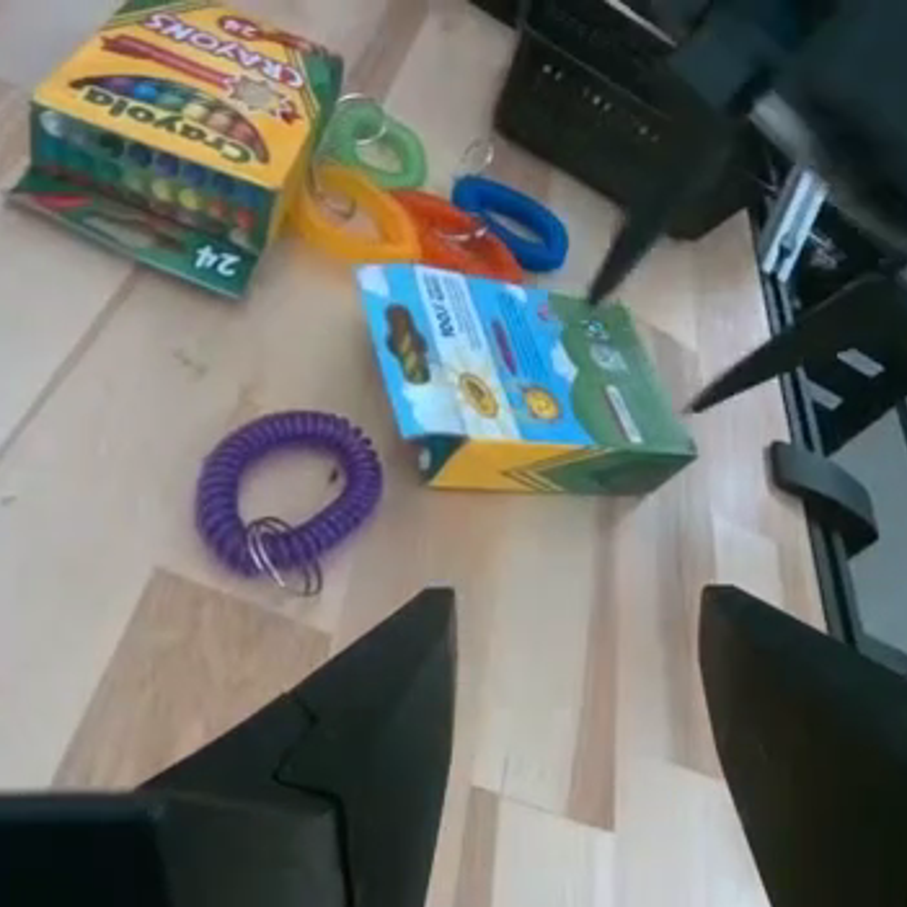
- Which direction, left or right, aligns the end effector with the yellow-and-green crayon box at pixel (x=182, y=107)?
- left
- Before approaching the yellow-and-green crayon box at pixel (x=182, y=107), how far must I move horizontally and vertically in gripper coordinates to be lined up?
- 0.110 meters to the left, 0.074 meters up
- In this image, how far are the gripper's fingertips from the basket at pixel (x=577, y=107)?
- 0.364 meters
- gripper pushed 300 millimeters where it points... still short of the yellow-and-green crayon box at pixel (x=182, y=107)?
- no
